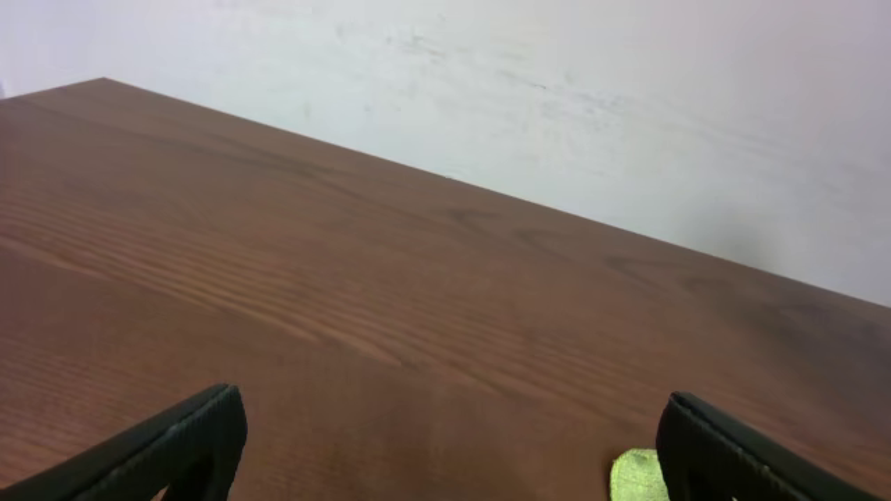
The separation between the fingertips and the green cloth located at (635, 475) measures 10.1 inches.
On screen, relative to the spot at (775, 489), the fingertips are higher.
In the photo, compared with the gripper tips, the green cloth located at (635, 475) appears lower.
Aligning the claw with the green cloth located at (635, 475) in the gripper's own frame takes 4.8 inches right and 7.4 inches down.
